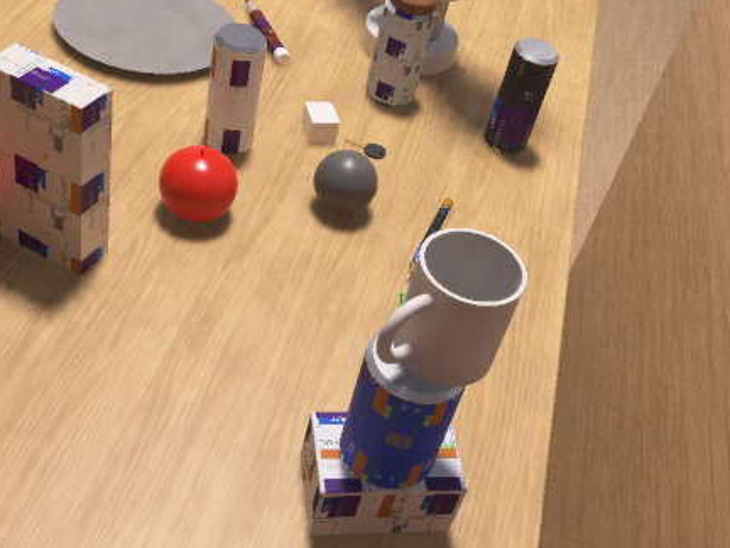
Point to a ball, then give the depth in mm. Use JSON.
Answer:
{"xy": [345, 181], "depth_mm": 989}

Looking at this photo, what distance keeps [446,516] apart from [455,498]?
0.03 metres

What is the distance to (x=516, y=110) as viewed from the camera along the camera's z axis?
3.711 ft

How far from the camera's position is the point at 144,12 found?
1232mm

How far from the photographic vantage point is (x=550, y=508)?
1.63 metres

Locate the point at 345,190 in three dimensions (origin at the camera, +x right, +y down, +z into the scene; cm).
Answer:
(-1.9, -8.4, 99.0)

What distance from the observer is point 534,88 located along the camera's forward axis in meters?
1.11

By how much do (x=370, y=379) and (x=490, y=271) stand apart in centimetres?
11.1

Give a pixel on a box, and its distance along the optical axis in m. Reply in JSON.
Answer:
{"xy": [49, 156], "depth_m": 0.826}

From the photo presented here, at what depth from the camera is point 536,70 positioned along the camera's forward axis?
109.2 centimetres

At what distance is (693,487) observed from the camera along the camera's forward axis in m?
0.99

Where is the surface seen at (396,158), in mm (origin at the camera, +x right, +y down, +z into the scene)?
(37, -133, 1127)

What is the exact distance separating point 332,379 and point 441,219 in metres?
0.26

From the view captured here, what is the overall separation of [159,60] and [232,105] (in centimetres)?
19.1

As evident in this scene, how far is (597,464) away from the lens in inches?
55.36

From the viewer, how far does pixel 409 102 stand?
1.20 m
